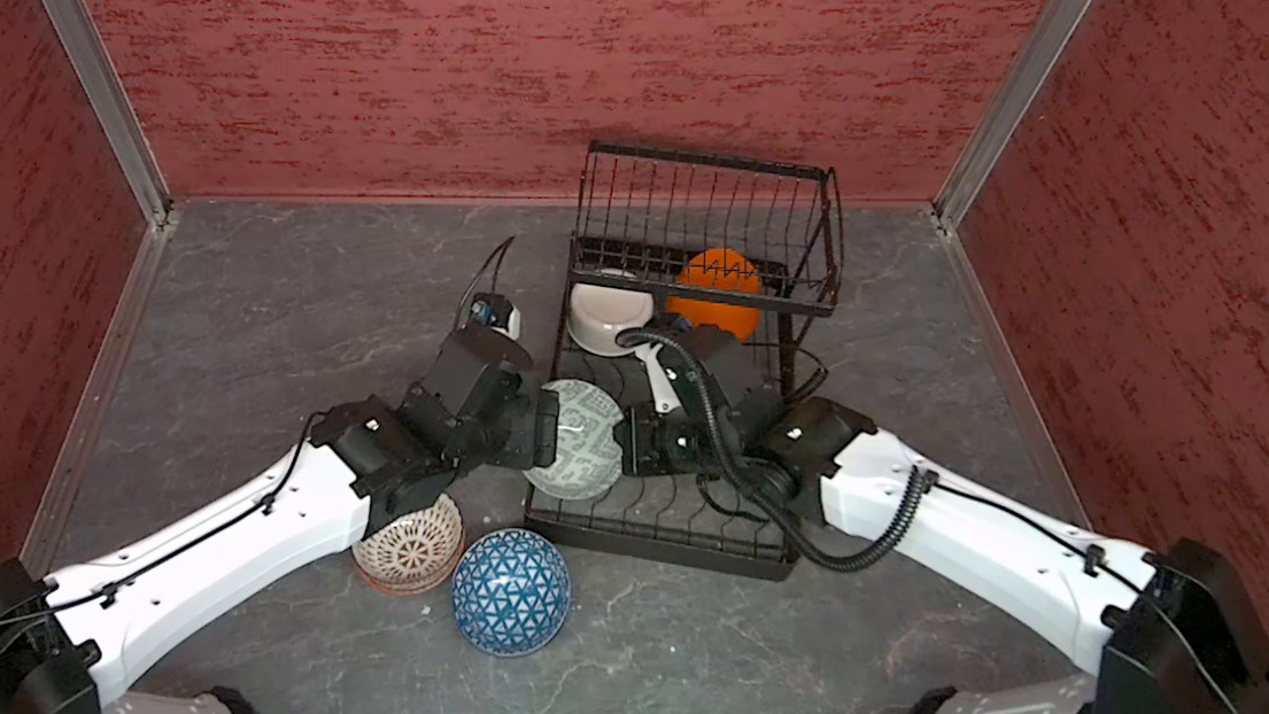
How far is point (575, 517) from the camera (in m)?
0.922
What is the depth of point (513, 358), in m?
0.615
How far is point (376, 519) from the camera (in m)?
0.558
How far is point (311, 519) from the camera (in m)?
0.510
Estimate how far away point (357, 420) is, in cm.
57.2
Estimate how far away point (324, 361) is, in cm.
105.7
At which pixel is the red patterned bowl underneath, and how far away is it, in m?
(387, 586), 0.811 m
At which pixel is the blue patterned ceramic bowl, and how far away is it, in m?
(511, 590), 0.846 m
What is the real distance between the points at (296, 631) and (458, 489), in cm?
22.3
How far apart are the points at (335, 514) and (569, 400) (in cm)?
38.0
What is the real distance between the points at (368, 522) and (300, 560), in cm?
4.7
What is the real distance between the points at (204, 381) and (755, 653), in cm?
70.5
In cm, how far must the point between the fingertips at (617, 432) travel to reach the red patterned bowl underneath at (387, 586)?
27.1
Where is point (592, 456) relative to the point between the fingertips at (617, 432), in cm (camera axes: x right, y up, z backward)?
-2.4, -2.8, -1.8
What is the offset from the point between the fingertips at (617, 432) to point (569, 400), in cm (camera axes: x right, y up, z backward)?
-4.8, 3.0, -2.0
